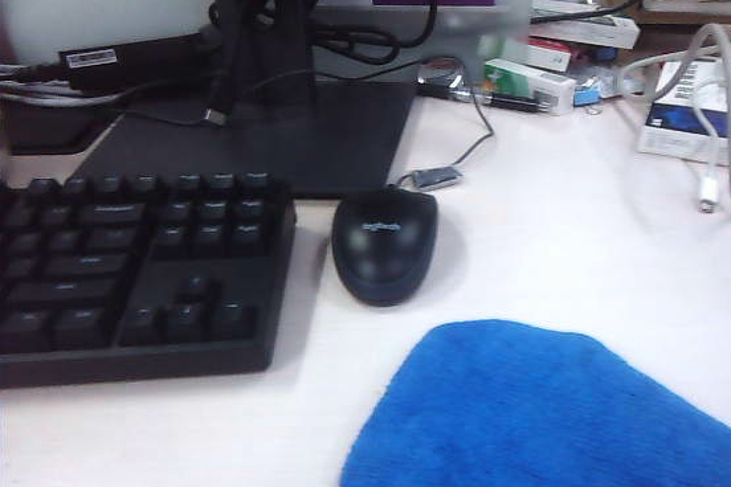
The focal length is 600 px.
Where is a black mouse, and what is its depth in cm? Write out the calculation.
Pixel: (384, 242)
Edge pixels: (330, 238), (433, 253)
Apparent span = sqrt((433 - 330)^2 + (253 - 238)^2) = 104 px
True span: about 5.7 cm
Distance from the camera = focal length * true span / apparent span = 600 * 5.7 / 104 = 32.9 cm
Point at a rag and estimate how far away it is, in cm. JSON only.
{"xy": [595, 462], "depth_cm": 22.0}
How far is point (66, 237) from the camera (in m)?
0.306
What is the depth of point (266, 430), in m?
0.258
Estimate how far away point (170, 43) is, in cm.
51.3
